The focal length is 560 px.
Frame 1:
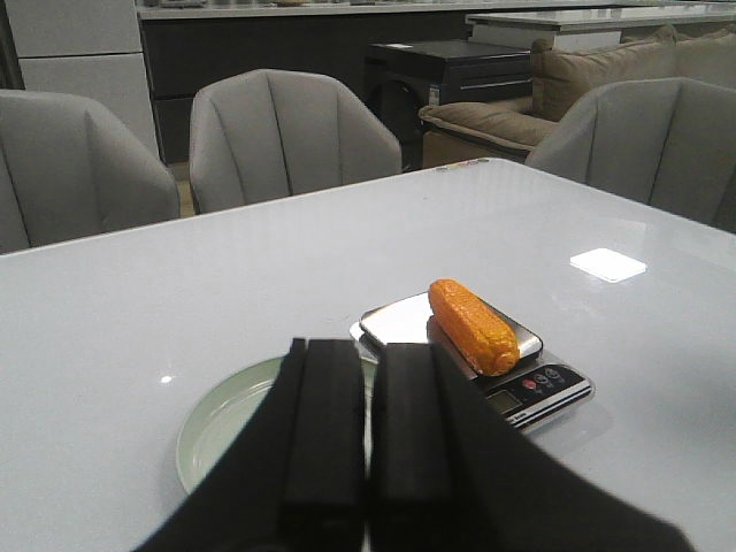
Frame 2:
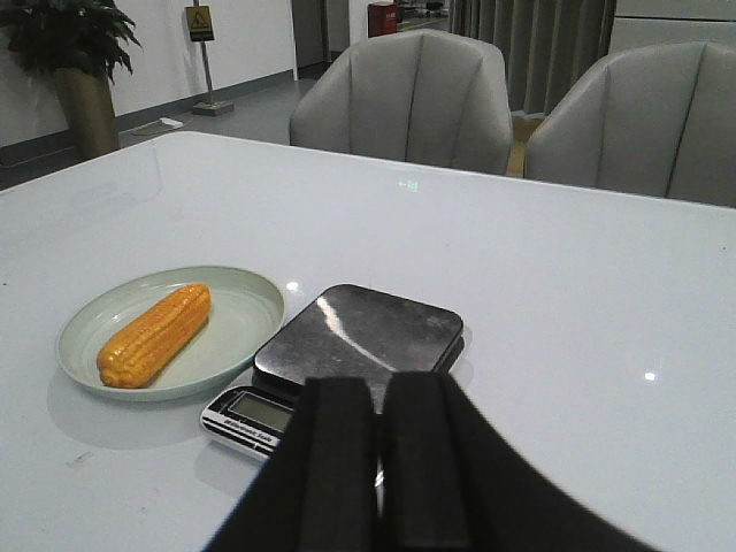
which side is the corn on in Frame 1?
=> Right
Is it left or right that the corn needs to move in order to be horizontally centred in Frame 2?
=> Right
